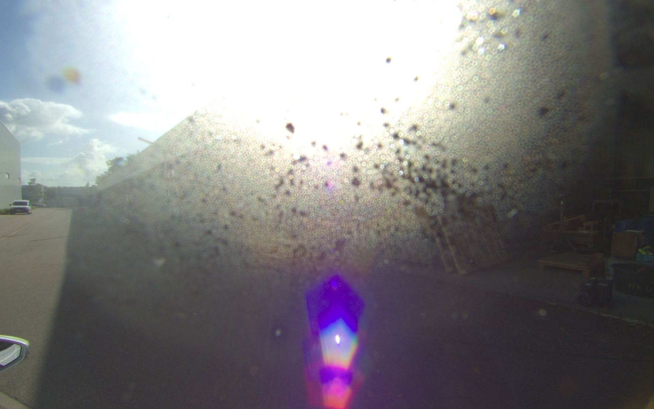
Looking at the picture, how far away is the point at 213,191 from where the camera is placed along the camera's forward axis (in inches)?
875

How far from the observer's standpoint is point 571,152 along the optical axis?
52.1 feet

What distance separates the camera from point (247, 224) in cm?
1575

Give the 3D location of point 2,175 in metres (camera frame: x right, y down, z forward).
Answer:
(-52.38, -4.49, 54.67)

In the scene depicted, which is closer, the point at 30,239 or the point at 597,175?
the point at 30,239

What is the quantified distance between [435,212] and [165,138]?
21405 millimetres

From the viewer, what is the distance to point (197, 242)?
11375 mm

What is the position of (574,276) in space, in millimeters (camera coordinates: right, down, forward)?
(4210, 1183, 5692)

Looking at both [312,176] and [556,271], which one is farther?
[312,176]

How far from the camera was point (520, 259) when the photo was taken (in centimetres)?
746

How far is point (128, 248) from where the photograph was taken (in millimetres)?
10175

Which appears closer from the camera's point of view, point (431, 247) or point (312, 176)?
point (431, 247)

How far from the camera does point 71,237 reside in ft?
45.7

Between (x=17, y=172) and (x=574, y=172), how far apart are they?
9222cm

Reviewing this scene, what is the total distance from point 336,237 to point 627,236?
602 cm

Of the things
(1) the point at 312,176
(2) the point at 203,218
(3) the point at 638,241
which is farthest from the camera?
(2) the point at 203,218

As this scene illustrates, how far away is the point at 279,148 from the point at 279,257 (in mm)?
16936

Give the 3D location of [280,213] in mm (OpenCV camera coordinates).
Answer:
(-1882, 366, 13757)

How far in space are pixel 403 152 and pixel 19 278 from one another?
874cm

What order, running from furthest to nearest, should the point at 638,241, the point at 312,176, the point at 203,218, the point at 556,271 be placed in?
1. the point at 203,218
2. the point at 312,176
3. the point at 556,271
4. the point at 638,241

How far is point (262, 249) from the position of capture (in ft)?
30.5

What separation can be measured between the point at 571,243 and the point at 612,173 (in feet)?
34.8

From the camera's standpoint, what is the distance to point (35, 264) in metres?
7.92
